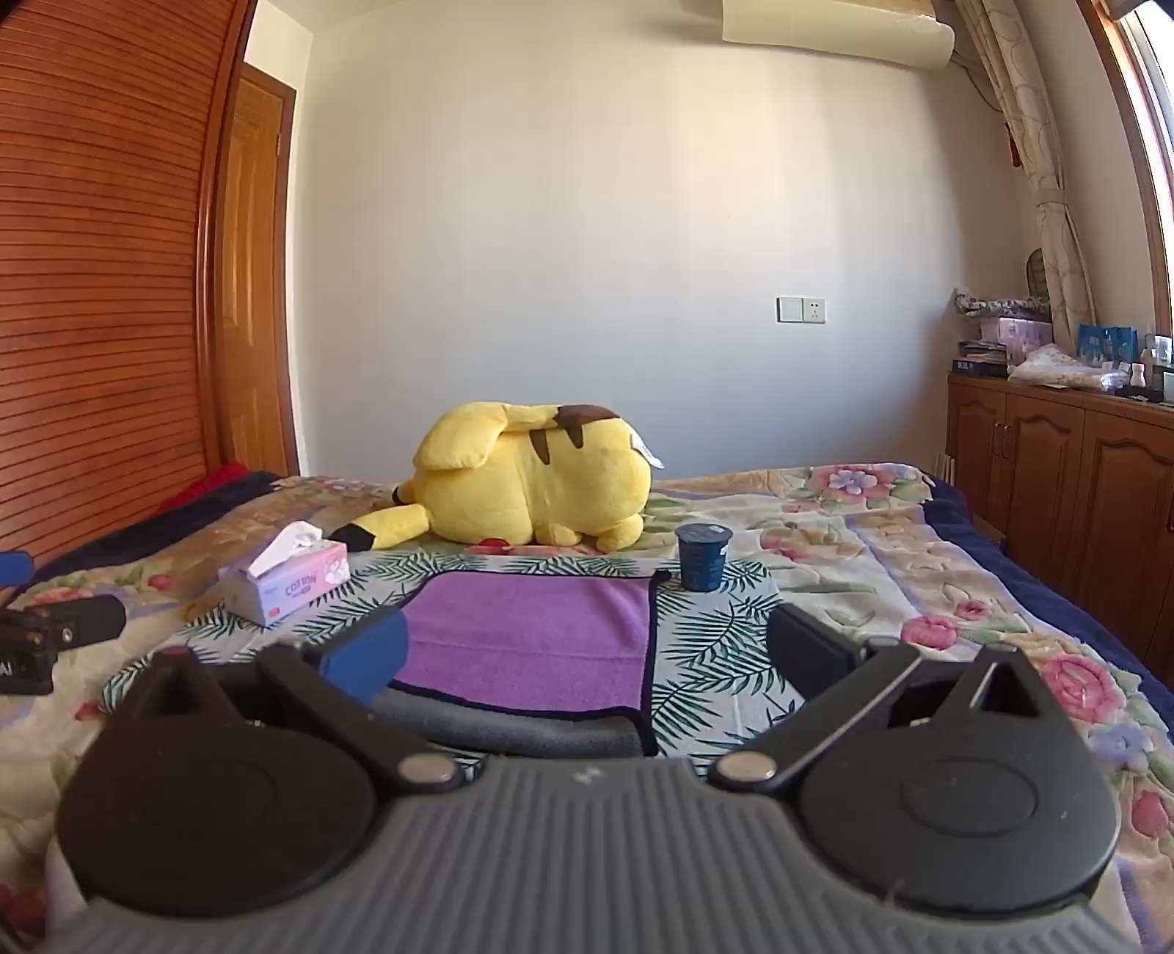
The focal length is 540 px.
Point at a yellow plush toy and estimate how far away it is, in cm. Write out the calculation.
Location: (515, 475)
Edge pixels: (495, 538), (496, 404)
Apparent size = sqrt((496 - 495)**2 + (538 - 404)**2) = 134 px
True size ~ 20.7 cm
Distance = focal length * true size / apparent size = 540 * 20.7 / 134 = 83.4 cm
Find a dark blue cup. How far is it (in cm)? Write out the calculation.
Location: (703, 544)
Edge pixels: (679, 557), (724, 557)
Apparent size = 724 - 679 = 45 px
True size ~ 5.0 cm
Distance = focal length * true size / apparent size = 540 * 5.0 / 45 = 60.0 cm
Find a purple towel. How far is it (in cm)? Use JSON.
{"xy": [569, 647], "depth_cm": 47.9}
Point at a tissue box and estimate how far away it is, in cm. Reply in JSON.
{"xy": [266, 597], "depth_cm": 49.8}
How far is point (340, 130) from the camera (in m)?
1.639
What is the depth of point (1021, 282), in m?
1.432
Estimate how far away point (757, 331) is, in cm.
165.3
